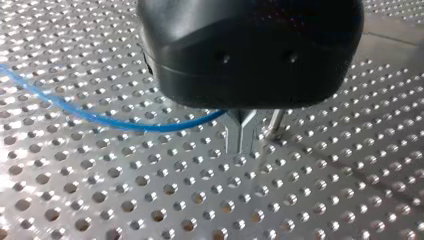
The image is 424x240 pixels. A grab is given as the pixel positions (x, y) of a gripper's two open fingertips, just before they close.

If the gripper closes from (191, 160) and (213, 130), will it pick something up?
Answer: No

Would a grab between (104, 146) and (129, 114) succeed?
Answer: Yes

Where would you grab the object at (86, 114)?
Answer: [[123, 149], [148, 123]]

